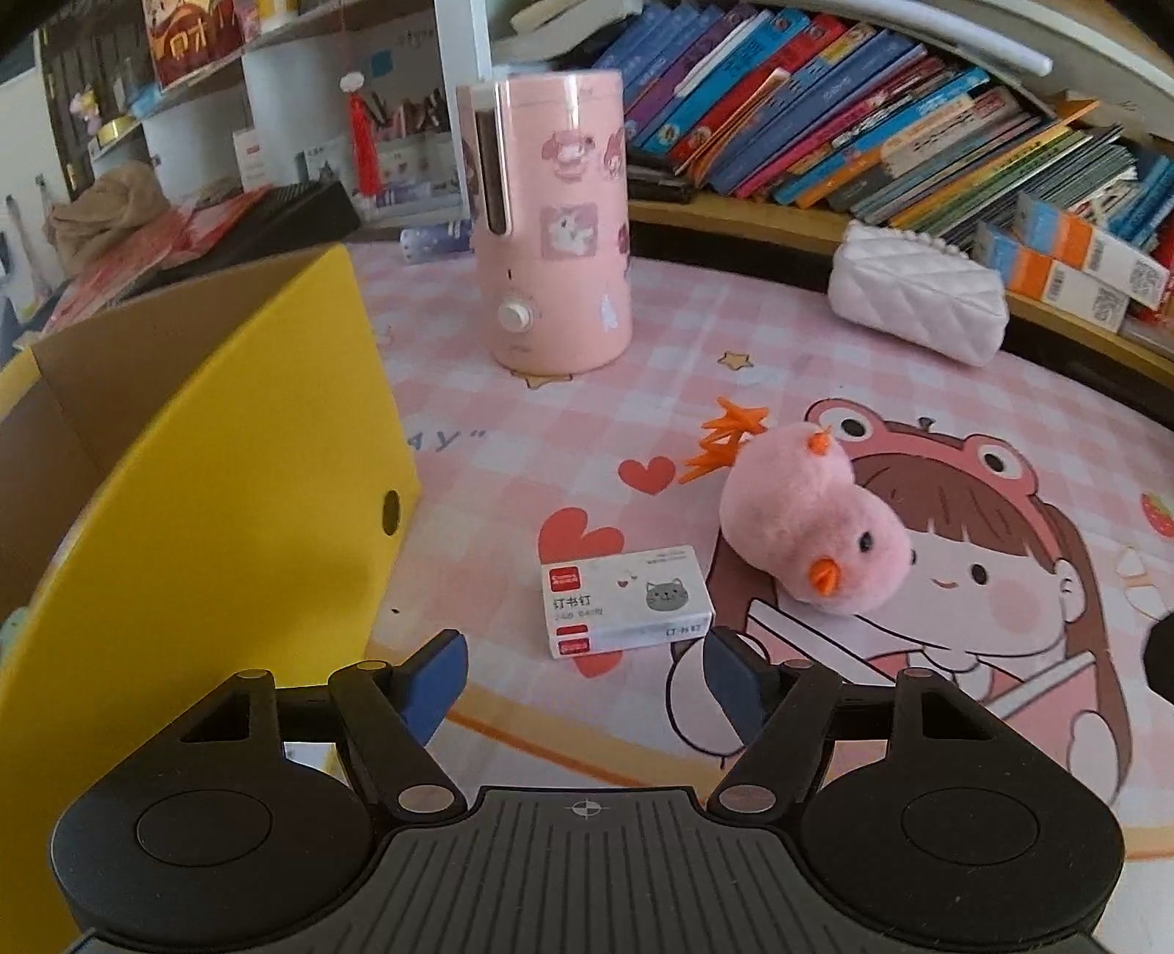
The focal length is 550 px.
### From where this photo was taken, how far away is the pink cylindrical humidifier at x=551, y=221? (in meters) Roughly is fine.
0.23 meters

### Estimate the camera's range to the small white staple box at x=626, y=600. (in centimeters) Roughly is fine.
18 centimeters

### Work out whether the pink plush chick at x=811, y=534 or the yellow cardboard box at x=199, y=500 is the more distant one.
The pink plush chick

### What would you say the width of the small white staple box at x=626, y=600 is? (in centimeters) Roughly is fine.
3 centimeters

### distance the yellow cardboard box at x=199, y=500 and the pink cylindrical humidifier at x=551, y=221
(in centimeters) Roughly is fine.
20 centimeters

